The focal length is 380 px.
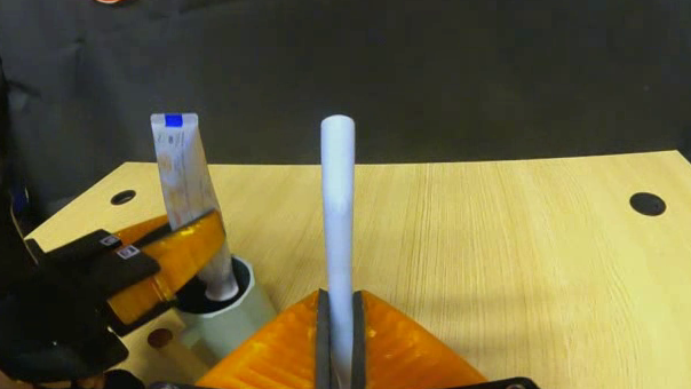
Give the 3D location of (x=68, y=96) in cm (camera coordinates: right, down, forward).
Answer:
(-68.5, -24.2, 68.8)

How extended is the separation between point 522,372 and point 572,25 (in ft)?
1.351

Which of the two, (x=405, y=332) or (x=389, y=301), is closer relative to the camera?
(x=405, y=332)

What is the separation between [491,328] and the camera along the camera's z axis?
265mm

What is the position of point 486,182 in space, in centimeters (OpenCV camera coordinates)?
(18.5, -1.3, 45.9)

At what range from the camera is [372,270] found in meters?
0.356

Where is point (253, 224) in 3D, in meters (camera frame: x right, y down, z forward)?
(-0.117, 0.046, 0.460)

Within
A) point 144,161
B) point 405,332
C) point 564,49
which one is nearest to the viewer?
point 405,332

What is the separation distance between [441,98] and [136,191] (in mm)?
537

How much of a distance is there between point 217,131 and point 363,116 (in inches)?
10.90

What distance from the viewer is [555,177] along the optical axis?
0.432 meters

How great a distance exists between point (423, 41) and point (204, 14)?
32.5 centimetres

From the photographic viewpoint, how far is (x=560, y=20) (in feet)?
1.096

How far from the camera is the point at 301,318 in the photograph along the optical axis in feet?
0.419

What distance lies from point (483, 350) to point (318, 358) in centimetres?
20.2

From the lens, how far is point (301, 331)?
11.9cm

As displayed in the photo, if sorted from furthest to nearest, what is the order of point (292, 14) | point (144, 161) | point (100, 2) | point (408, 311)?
point (144, 161) > point (100, 2) > point (292, 14) > point (408, 311)

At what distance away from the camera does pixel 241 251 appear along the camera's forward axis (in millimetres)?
415

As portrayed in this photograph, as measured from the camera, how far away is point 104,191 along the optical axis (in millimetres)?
603

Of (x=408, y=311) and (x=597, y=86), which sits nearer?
(x=408, y=311)

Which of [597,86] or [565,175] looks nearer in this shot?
[597,86]

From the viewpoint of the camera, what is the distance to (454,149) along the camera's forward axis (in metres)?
0.517

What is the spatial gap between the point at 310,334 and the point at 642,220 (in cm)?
39.9
